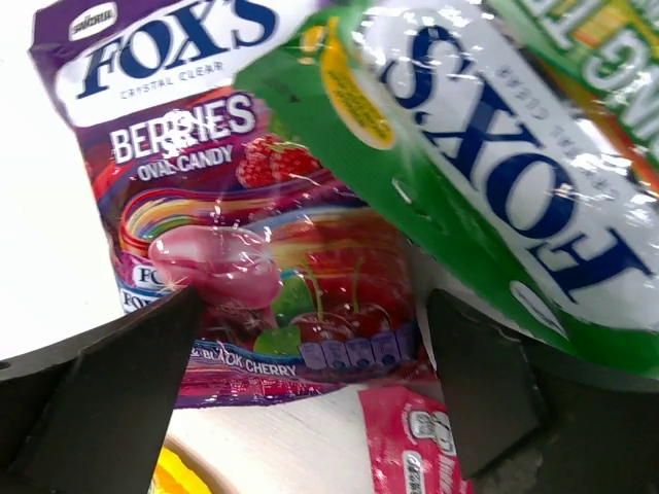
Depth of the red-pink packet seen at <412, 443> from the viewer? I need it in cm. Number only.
16.8
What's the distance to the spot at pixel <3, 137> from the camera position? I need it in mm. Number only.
191
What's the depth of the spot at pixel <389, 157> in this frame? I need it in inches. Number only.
4.1
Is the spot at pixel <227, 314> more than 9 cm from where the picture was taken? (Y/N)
Y
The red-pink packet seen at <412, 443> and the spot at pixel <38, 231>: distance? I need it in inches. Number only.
8.2
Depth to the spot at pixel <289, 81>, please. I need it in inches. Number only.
4.1
